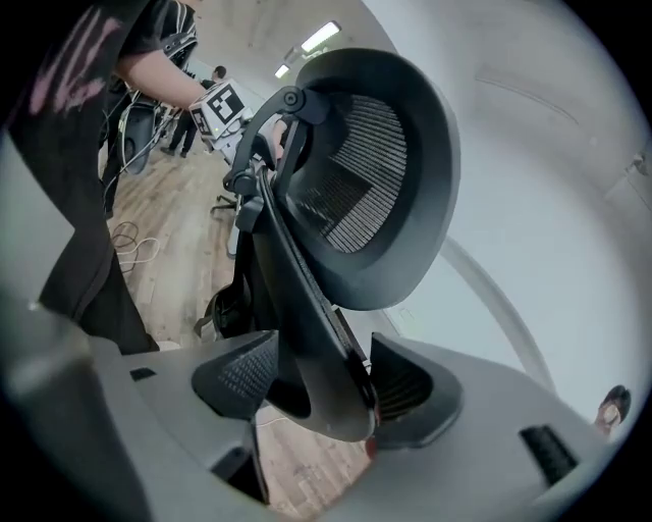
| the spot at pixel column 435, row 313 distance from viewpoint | 1223mm |
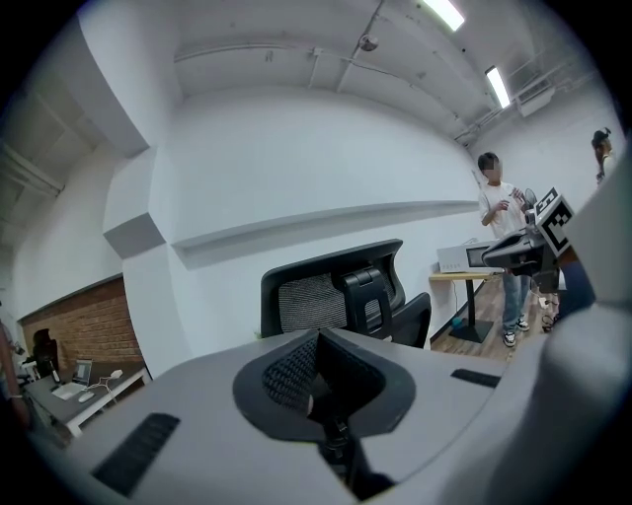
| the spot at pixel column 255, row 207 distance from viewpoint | 845mm |
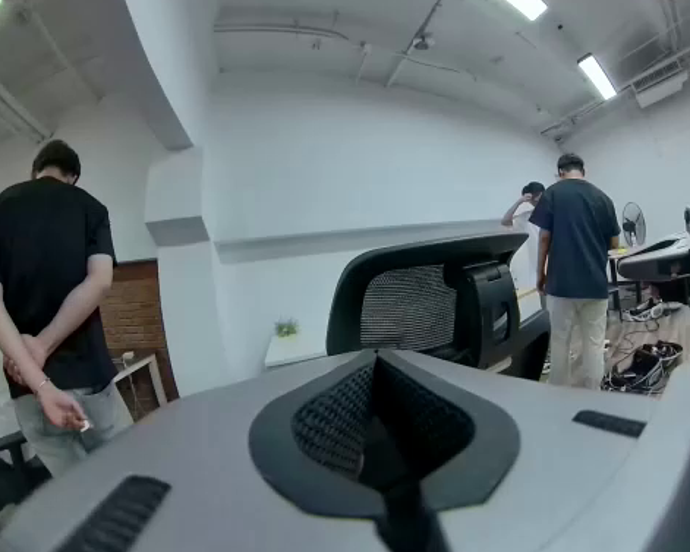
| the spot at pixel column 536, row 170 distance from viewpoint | 2432mm |
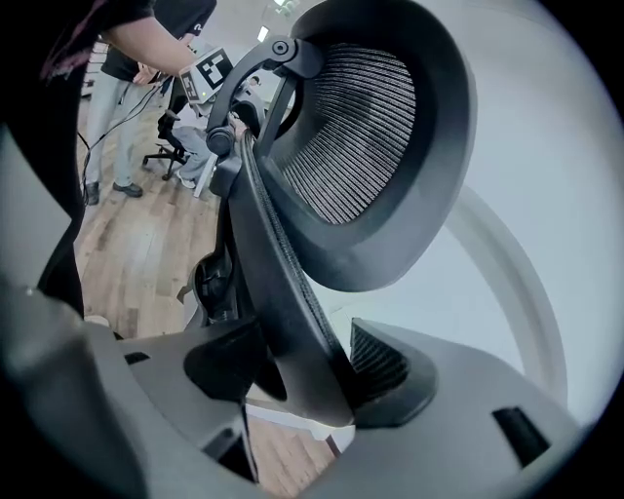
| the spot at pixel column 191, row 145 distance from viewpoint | 1050mm |
